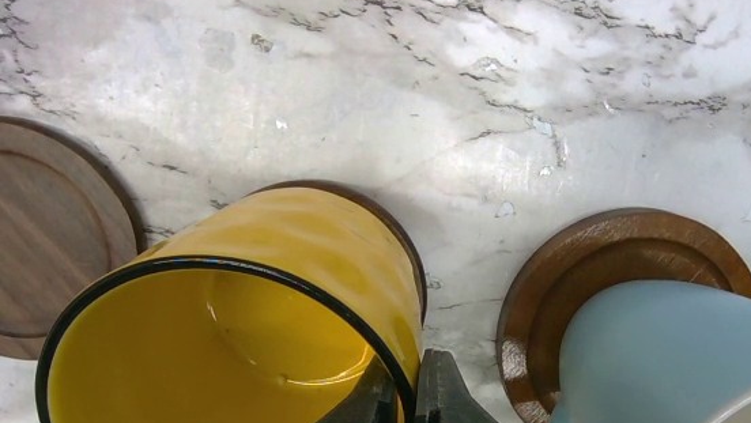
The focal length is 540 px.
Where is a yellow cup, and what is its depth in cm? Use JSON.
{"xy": [212, 347], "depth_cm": 18.1}
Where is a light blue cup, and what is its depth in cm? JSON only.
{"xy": [678, 370], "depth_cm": 13.2}
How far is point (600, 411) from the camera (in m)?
0.155
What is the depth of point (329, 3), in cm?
18.4
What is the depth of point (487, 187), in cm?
20.7
